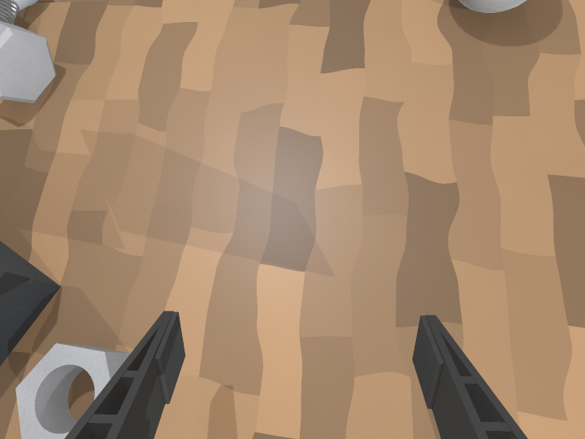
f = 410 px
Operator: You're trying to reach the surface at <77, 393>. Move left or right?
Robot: That's left.
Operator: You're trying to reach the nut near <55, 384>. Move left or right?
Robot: That's left.
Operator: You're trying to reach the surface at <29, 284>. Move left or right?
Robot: That's left.
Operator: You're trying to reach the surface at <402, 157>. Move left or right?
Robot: That's right.
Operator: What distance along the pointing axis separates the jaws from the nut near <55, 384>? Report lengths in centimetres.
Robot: Estimated 1.0 cm.
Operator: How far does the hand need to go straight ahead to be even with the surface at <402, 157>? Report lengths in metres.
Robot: 0.070 m along the approach axis.
